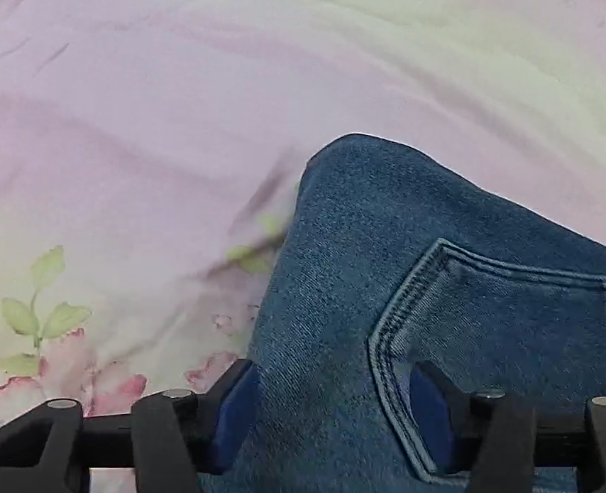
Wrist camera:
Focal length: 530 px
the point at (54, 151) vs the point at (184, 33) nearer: The point at (54, 151)
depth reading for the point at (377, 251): 22 cm
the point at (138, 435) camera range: 8 cm
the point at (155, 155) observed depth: 29 cm
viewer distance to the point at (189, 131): 32 cm
